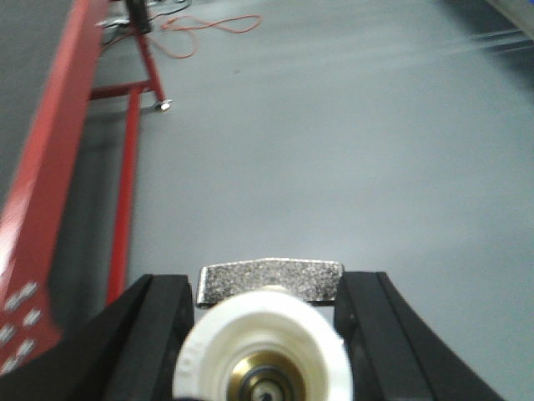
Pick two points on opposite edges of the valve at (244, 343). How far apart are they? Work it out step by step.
Physical size ~ 4.5 cm
Edge pixels: (183, 343), (343, 343)
Size in the image = 343 - 183 = 160 px
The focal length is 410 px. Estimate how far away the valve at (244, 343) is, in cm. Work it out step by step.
Distance from the camera = focal length * physical size / size in the image = 410 * 4.5 / 160 = 11.5 cm
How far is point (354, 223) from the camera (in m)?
1.40
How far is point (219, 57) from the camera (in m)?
2.09
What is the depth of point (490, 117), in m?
1.69
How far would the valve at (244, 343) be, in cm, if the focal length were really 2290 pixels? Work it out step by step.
Distance from the camera = focal length * physical size / size in the image = 2290 * 4.5 / 160 = 64.4 cm
